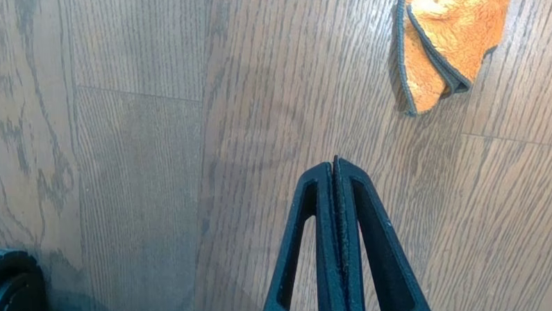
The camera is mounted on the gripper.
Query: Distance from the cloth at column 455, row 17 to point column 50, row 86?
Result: Approximately 37.3 centimeters
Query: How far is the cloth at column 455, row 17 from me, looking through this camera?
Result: Approximately 34.2 centimeters
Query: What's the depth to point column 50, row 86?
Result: Approximately 44.8 centimeters
